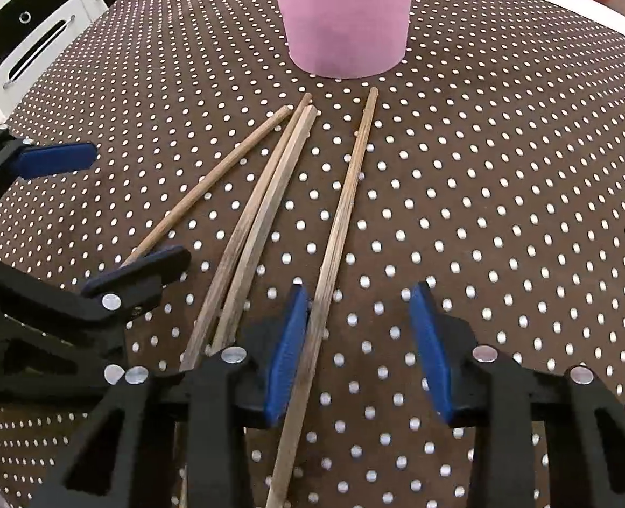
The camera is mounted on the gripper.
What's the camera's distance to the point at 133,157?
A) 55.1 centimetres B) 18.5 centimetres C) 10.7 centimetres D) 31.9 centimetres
B) 18.5 centimetres
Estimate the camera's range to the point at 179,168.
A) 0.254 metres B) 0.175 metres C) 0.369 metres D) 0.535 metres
B) 0.175 metres
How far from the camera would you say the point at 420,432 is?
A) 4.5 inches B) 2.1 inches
A) 4.5 inches
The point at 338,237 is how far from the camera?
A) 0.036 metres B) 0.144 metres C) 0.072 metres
B) 0.144 metres
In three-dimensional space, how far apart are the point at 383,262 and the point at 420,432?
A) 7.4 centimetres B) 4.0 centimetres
A) 7.4 centimetres
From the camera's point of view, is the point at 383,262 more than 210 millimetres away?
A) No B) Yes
A) No
